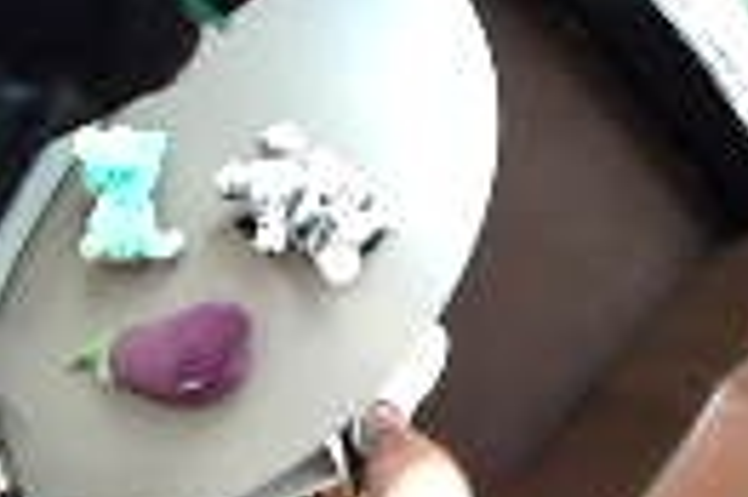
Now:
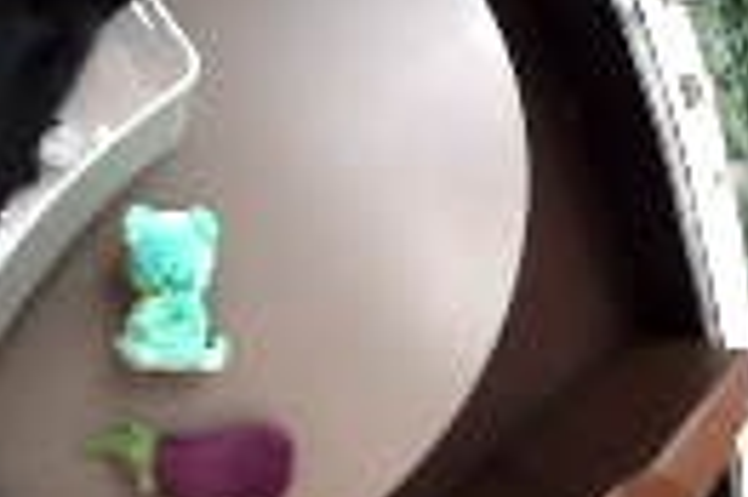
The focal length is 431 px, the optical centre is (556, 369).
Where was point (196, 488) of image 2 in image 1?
[148, 373]
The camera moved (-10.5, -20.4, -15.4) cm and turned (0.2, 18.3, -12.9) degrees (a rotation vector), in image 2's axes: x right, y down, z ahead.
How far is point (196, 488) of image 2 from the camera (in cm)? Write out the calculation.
In image 1: (148, 373)
Lens distortion: too large to triangulate
Estimated depth ≈ 32.4 cm
